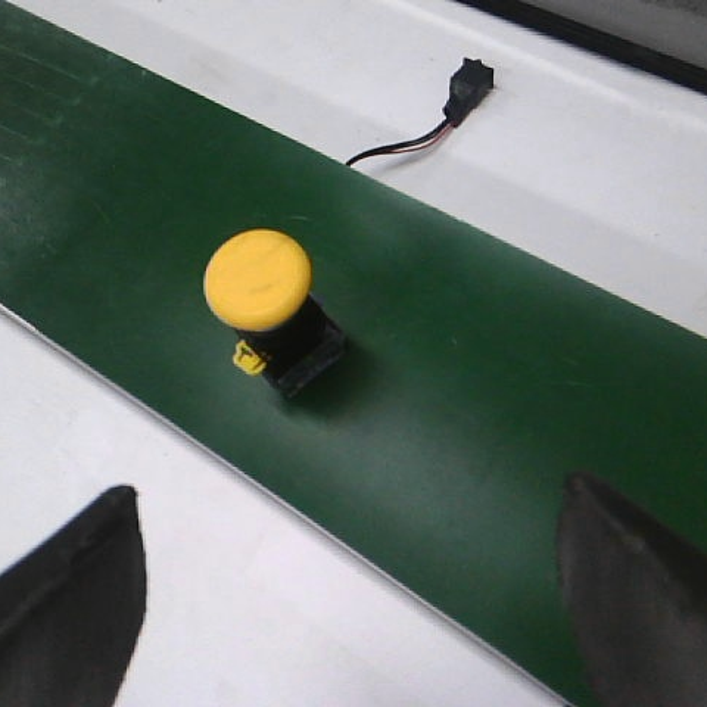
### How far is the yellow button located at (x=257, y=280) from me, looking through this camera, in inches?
9.9 inches

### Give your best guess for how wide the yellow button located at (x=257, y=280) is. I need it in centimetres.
3.8 centimetres

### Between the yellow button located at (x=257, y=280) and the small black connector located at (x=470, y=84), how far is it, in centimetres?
24.5 centimetres

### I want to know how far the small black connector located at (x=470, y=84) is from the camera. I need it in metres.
0.432 metres

